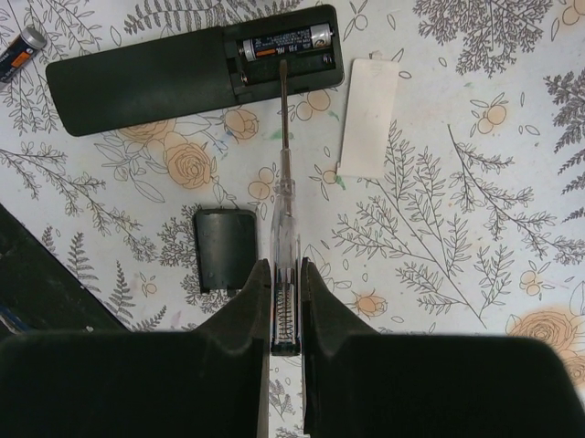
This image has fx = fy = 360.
nearest pick (the screwdriver, the battery at (315, 36)): The screwdriver
the white card breadth: 1 in
